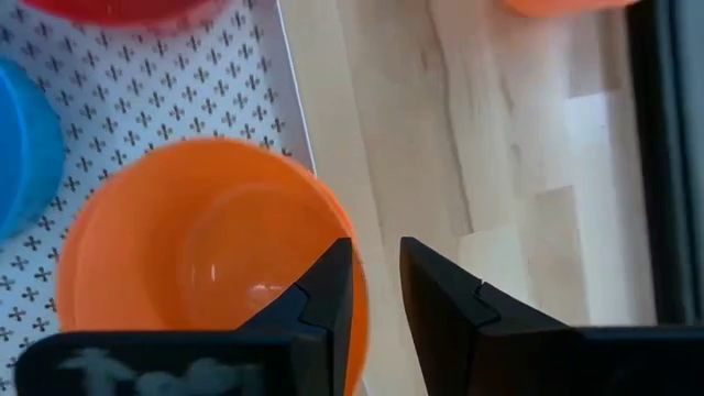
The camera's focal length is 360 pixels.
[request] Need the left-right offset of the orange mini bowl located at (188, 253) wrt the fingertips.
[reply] 0.094 m to the left
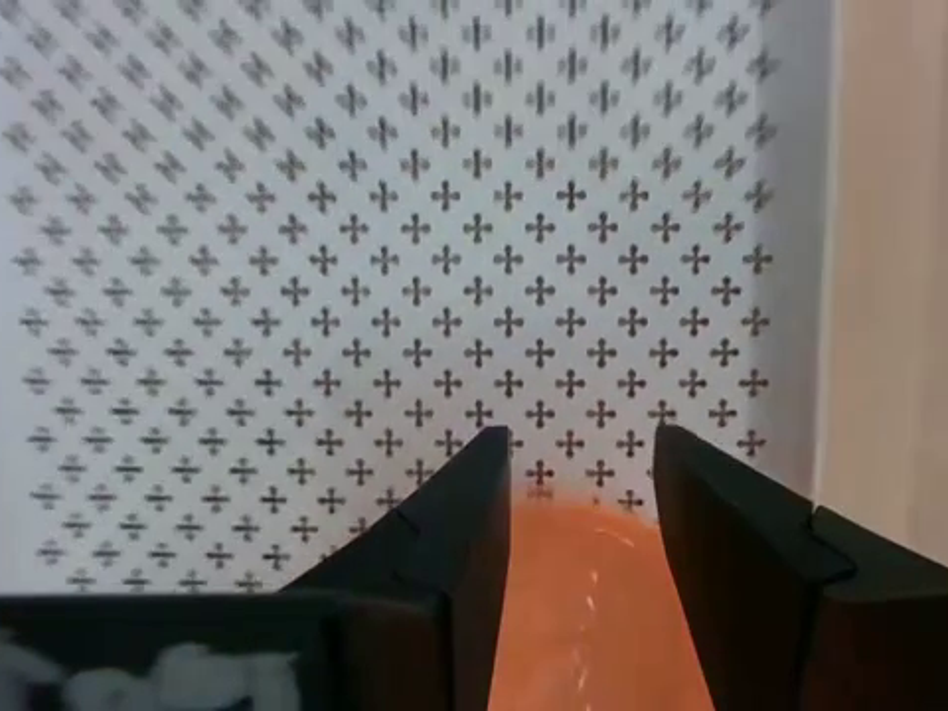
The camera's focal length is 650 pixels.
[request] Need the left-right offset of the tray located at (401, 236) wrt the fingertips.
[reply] 0.045 m to the left
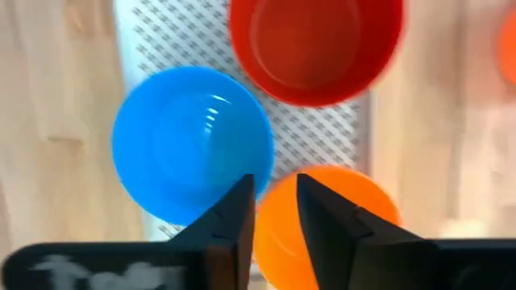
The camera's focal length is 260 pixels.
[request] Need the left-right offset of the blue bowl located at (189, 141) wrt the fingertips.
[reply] 0.072 m to the left
